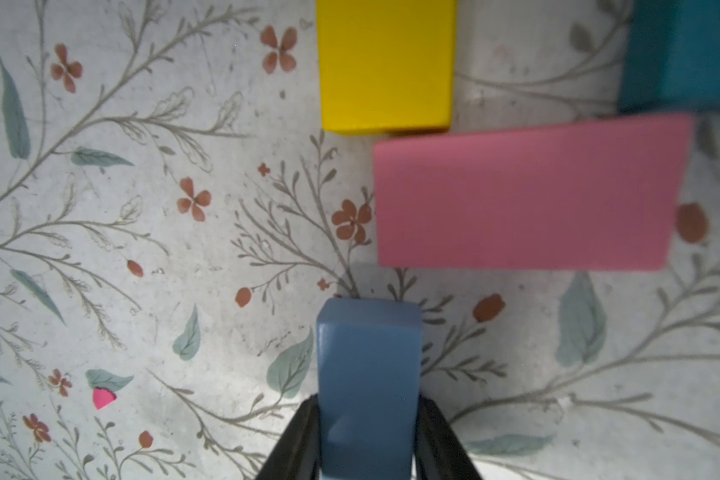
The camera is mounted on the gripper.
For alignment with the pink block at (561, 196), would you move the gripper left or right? right
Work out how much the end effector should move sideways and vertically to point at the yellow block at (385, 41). right: 0.1in and up: 3.8in
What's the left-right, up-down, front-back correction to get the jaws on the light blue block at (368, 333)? left: 0.1in, up: 1.3in and back: 0.0in
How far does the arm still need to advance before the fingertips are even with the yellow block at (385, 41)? 0.4in
